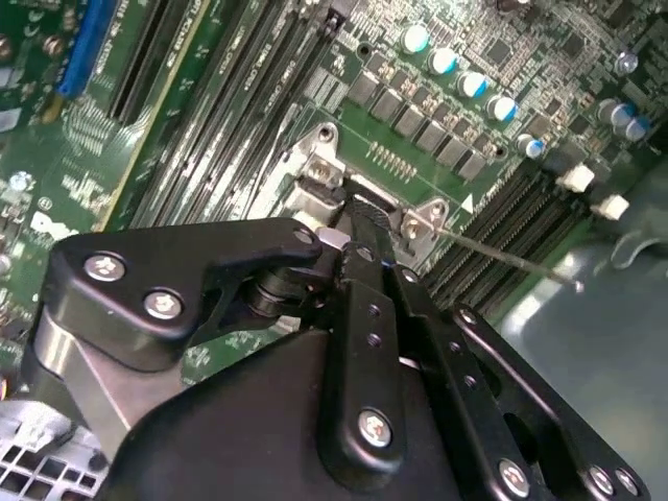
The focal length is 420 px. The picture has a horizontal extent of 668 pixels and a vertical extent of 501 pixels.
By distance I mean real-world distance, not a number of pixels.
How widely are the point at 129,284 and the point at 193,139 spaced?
0.102 metres

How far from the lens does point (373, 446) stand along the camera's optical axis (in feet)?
0.201

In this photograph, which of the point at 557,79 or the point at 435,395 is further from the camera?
the point at 557,79

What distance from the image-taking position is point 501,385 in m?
0.108

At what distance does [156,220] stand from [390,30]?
11.8cm

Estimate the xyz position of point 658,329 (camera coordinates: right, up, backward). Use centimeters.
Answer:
(11.2, -2.8, -14.0)

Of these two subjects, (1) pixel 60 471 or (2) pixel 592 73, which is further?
(1) pixel 60 471

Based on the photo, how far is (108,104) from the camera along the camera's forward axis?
0.508 ft

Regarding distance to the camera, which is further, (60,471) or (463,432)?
(60,471)

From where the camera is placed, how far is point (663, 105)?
15.8 centimetres

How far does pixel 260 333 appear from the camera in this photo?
204mm

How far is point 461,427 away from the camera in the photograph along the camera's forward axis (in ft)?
0.246

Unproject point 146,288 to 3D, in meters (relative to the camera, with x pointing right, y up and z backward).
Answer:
(-0.032, -0.007, -0.072)

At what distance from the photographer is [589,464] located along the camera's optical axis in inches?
3.33

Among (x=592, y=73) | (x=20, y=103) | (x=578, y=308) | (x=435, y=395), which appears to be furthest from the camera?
(x=578, y=308)

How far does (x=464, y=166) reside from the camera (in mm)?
160

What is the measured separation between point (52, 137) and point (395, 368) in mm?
159

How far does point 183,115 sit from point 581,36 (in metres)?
0.148

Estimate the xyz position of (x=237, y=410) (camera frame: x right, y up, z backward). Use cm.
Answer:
(-1.5, -2.6, -6.5)

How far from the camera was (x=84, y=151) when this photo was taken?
162mm

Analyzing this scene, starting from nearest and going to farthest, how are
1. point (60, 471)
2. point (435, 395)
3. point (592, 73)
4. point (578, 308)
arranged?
point (435, 395) < point (592, 73) < point (578, 308) < point (60, 471)

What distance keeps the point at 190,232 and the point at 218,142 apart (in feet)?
0.256

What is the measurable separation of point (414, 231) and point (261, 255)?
0.299 feet
